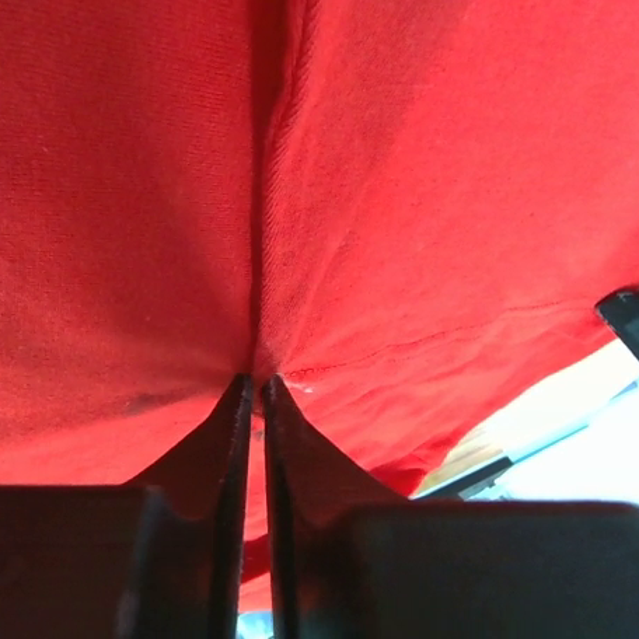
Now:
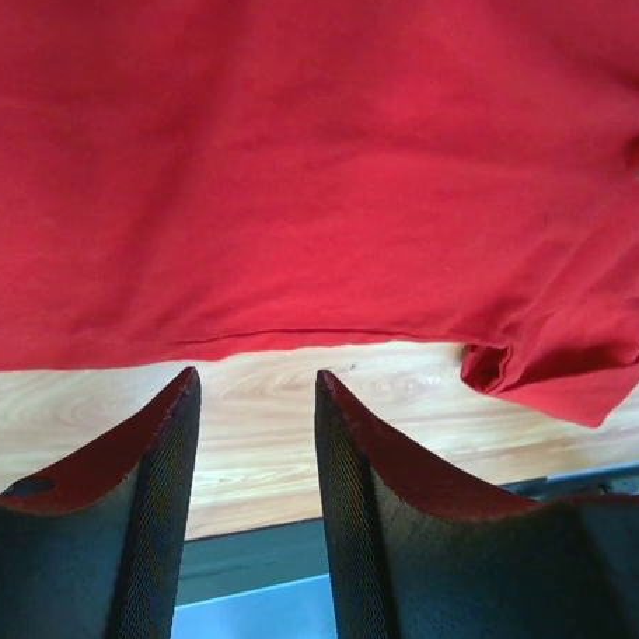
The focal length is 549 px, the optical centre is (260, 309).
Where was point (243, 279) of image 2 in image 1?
out of view
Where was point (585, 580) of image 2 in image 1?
on the gripper
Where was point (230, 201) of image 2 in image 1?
out of view
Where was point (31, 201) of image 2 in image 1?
out of view
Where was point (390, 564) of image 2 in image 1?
on the gripper
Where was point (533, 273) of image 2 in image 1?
hidden
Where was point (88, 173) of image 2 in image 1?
out of view
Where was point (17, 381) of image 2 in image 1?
out of view
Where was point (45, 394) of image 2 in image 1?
out of view
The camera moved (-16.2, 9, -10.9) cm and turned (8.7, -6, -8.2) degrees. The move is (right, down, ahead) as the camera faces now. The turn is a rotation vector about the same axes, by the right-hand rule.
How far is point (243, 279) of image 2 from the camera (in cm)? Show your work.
Same point in image 1: out of view, so can't triangulate
Depth ~ 21.6 cm
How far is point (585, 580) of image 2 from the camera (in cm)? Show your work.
Same point in image 1: it moves with the camera, so can't triangulate
Depth ~ 3.3 cm
